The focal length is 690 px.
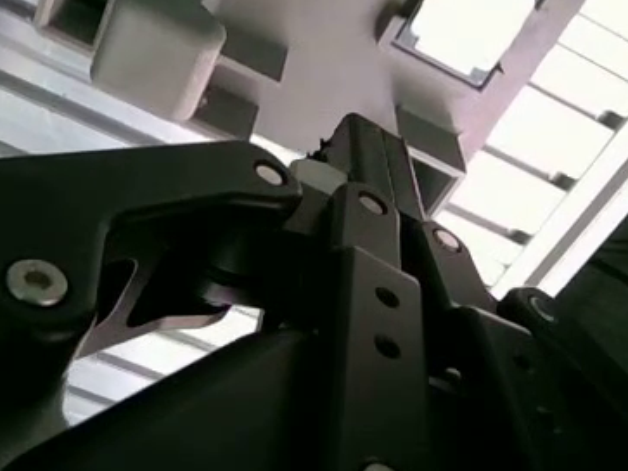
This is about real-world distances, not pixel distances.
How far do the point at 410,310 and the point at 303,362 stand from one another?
19 mm

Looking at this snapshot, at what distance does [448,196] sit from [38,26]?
0.191 metres

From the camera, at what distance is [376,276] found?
0.329 feet

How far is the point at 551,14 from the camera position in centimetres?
30.2

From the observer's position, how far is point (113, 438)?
0.066 metres

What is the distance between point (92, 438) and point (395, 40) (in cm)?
26.4

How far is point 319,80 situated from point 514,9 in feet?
0.309

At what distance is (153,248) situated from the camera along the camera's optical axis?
0.336 ft

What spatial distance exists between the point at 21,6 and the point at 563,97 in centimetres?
26.4

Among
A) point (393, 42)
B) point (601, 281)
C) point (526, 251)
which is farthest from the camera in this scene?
point (601, 281)

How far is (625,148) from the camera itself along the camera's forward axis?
0.346 m

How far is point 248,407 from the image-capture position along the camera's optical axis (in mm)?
77

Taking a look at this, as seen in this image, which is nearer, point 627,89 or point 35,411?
point 35,411

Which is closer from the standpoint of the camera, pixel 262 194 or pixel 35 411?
pixel 35 411

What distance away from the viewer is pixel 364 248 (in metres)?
0.109

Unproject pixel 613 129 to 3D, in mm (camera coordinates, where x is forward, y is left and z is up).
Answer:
(343, -152, 54)

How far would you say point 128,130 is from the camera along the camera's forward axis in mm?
352

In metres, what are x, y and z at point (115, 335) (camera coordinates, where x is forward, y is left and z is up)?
(0.102, 0.029, -0.015)

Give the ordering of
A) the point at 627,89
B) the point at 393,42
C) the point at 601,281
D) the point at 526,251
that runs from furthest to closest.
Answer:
the point at 601,281
the point at 526,251
the point at 627,89
the point at 393,42

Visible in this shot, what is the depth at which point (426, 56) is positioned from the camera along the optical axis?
0.303 meters

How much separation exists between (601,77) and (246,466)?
0.311 m

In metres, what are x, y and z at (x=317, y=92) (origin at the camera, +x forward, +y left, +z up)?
(0.329, -0.002, 0.069)

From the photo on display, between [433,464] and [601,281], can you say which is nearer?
[433,464]
